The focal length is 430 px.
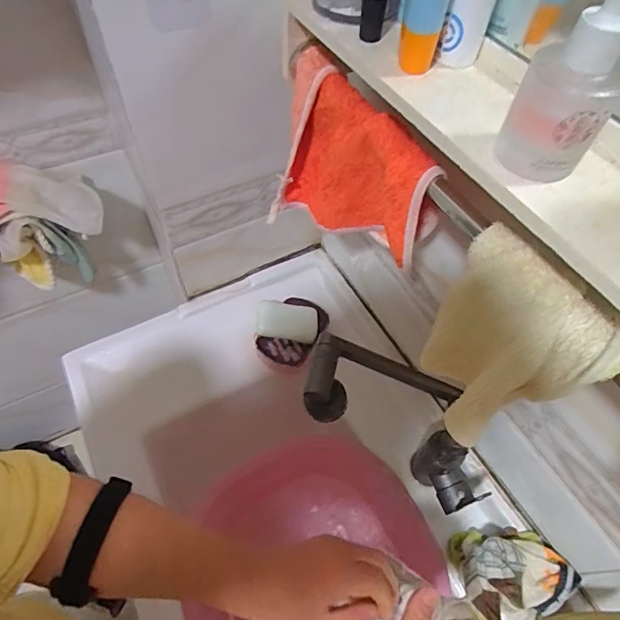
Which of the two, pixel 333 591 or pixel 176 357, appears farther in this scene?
pixel 176 357

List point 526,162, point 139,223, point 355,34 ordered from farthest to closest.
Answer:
point 139,223 > point 355,34 > point 526,162

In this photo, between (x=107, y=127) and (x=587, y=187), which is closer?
(x=587, y=187)

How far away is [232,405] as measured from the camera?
69.8 cm

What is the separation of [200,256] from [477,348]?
468 millimetres

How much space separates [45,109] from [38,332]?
526 mm

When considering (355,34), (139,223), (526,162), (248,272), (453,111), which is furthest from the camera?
(139,223)

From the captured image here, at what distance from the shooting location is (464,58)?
335mm

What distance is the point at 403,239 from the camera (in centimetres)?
39.1

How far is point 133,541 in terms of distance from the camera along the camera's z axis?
345 millimetres

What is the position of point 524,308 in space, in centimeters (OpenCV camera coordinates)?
(14.5, -0.1, 29.3)

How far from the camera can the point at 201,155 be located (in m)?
0.625

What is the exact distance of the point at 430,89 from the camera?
32.4 centimetres

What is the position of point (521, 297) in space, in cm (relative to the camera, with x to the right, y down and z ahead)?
(14.4, -0.9, 29.5)

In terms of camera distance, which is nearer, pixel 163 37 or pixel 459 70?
pixel 459 70

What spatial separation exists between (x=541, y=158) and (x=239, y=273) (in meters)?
0.580

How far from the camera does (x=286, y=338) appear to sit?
2.359ft

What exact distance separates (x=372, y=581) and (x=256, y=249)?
0.534 m

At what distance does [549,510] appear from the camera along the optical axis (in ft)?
1.821

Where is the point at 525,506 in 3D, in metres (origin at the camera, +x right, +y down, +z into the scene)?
(0.285, 0.260, 0.571)

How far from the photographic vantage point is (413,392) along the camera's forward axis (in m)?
0.669

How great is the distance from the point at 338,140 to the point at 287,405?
425 millimetres

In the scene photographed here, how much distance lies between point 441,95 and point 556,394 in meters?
0.229
